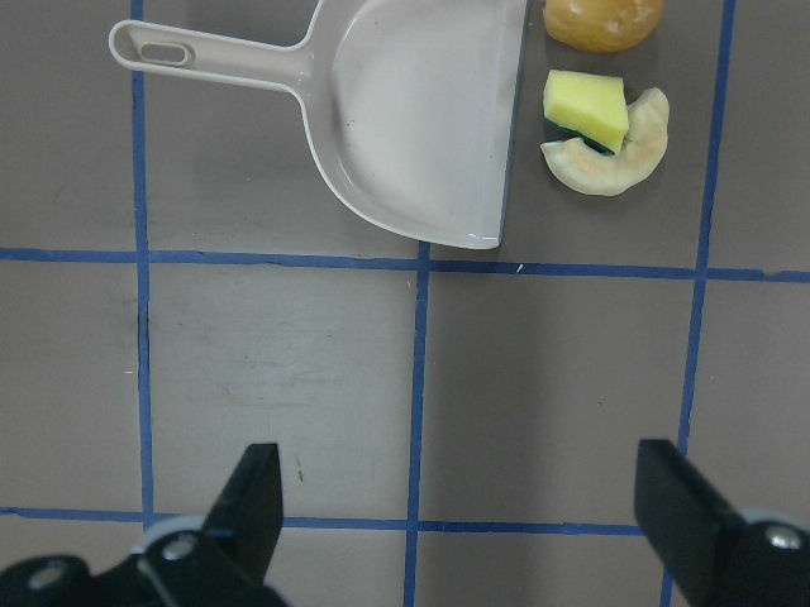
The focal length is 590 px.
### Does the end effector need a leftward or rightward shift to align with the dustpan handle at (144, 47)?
Left.

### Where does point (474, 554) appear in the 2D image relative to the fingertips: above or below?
Below.

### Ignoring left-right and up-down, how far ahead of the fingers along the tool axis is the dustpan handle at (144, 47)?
28.4cm.

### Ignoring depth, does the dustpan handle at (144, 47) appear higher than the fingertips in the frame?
Yes.

